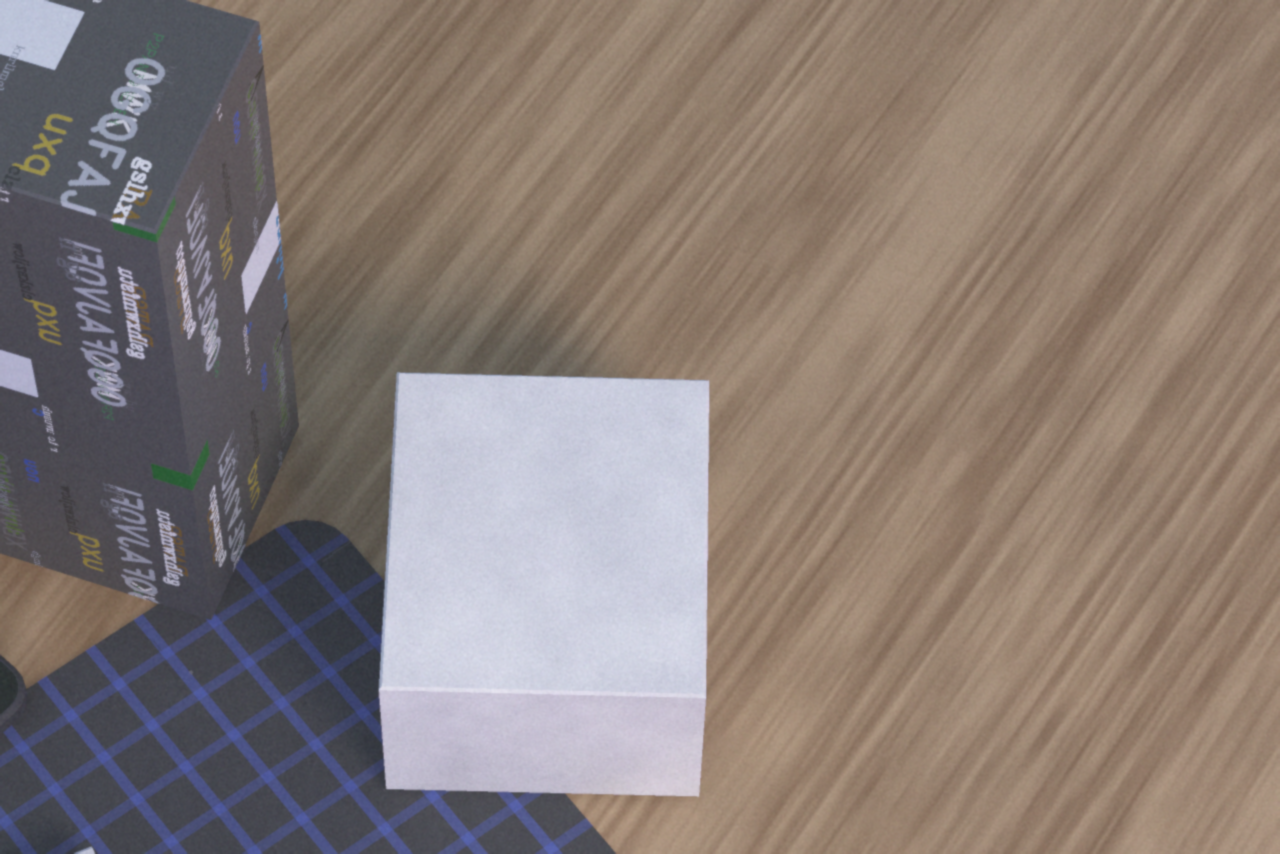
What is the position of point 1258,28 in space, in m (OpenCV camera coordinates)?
(0.202, -0.130, 1.369)

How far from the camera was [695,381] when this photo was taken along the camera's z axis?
3.998 ft

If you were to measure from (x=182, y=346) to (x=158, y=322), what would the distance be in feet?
0.07

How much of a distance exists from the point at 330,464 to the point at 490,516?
98 mm

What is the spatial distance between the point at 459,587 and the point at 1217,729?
0.761ft

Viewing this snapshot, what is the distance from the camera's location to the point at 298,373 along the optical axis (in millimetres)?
1293

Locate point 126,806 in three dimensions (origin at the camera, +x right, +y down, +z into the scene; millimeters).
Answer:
(-149, 110, 1215)

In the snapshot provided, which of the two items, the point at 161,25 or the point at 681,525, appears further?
the point at 681,525

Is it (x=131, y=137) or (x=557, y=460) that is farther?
(x=557, y=460)

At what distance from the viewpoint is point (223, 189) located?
1.12m

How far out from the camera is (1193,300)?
1.31 m

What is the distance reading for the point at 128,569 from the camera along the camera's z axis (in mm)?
1236

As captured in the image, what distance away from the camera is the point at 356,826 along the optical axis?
1.21m

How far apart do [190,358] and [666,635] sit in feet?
0.51

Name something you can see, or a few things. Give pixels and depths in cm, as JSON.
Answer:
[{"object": "box", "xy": [546, 585], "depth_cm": 118.3}]

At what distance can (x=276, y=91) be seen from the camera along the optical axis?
1348mm

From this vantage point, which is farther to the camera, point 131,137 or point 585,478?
point 585,478

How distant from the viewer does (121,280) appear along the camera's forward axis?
1.09 m
